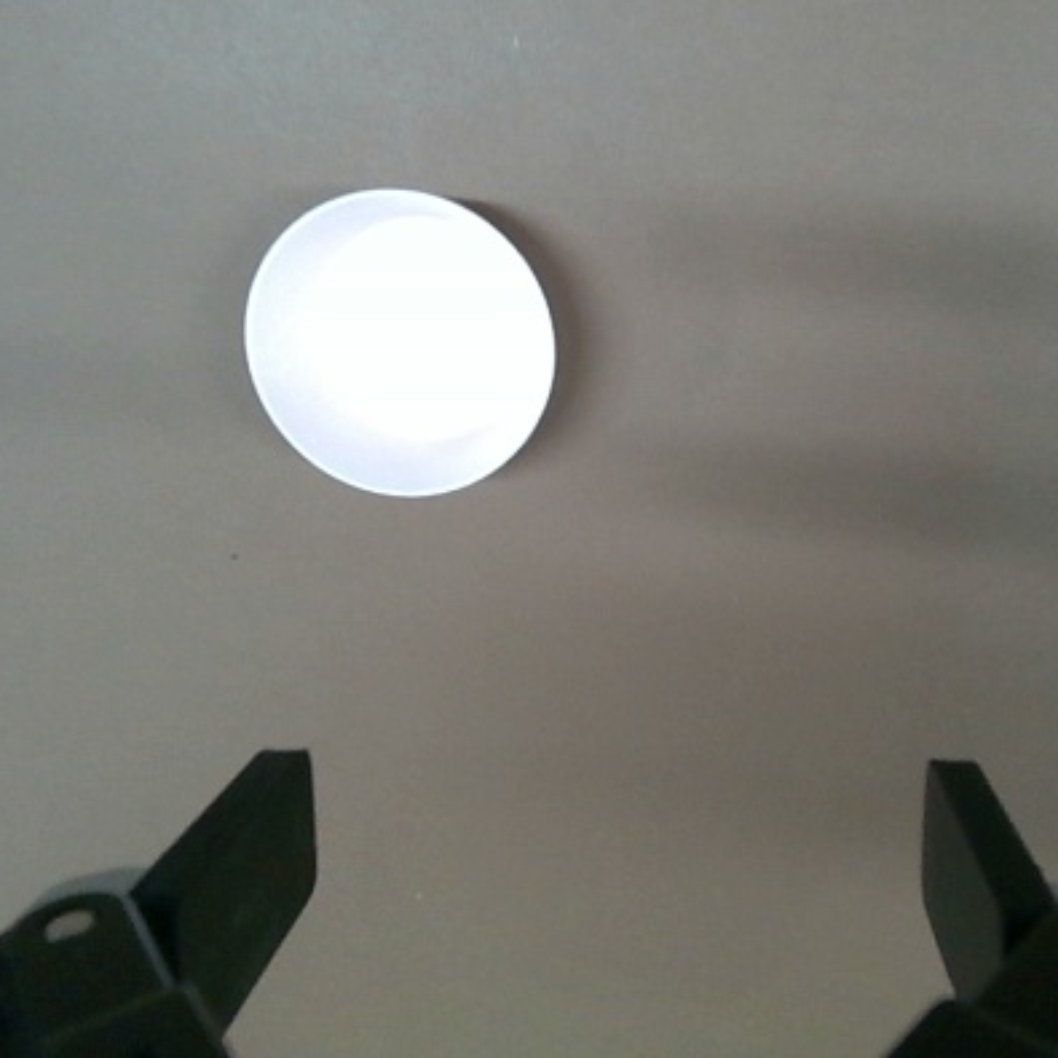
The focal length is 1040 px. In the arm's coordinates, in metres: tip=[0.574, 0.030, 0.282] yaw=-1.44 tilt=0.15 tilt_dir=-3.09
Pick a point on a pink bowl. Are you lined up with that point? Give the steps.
Pink bowl: at (400, 344)
Going straight down, the gripper lands at: (669, 413)
Offset right in the picture ~ -0.114 m
Offset up in the picture ~ 0.032 m
Picture right, in the arm's axes = (cos(yaw), sin(yaw)) = (cos(-1.44), sin(-1.44)) = (0.130, -0.991)
Picture up, in the arm's axes = (-sin(yaw), cos(yaw)) = (0.991, 0.130)
Move = offset right * picture right + offset up * picture up = -0.114 * (0.130, -0.991) + 0.032 * (0.991, 0.130) = (0.017, 0.117) m
New position = tip + move = (0.574, 0.030) + (0.017, 0.117) = (0.591, 0.147) m
Length of the move = sqrt(0.017**2 + 0.117**2) = 0.118 m
Lined up (within 0.02 m)? 0.118 >= 0.02, so no
